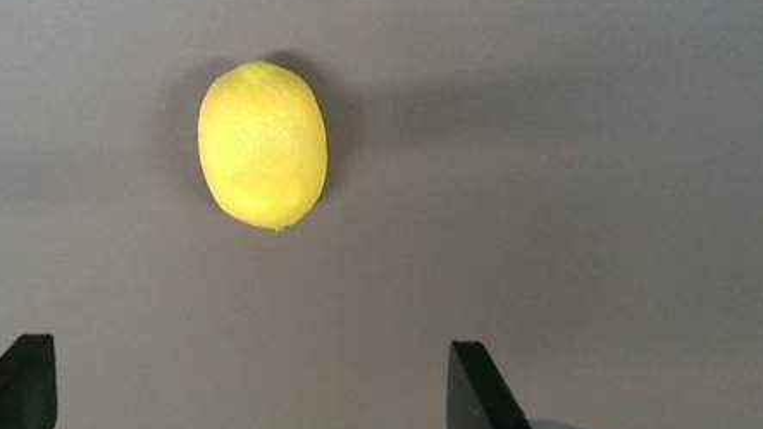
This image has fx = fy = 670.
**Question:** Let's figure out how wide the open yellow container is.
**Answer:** I can't spot any open yellow container.

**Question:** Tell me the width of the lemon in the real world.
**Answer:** I'd estimate 0.063 m.

